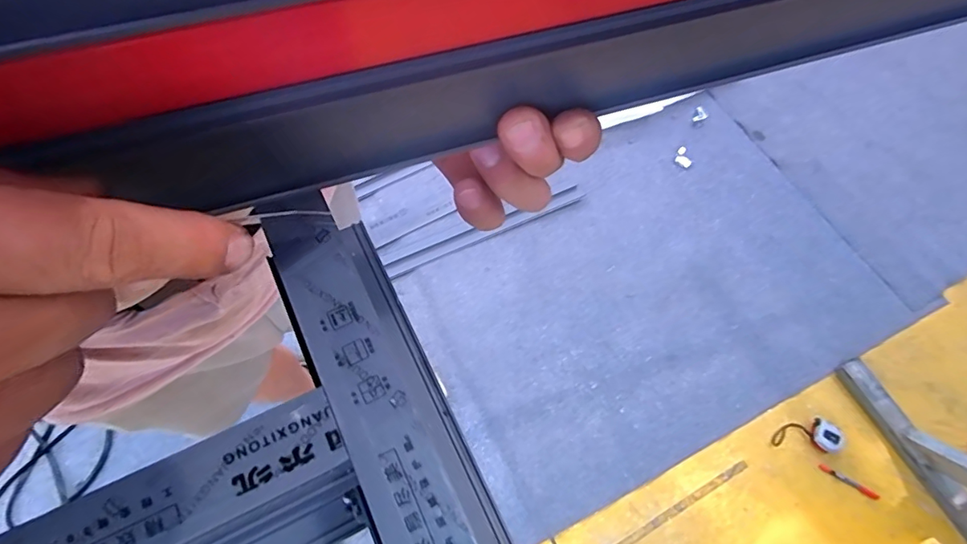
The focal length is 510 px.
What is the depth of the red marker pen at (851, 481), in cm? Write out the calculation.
Opposite edges: (819, 464), (879, 498)
Real span across the line of sight: about 16.2 cm
Span in the image = sqrt((879 - 819)^2 + (498 - 464)^2) = 69 px
Depth = focal length * real span / span in the image = 510 * 16.2 / 69 = 119.7 cm
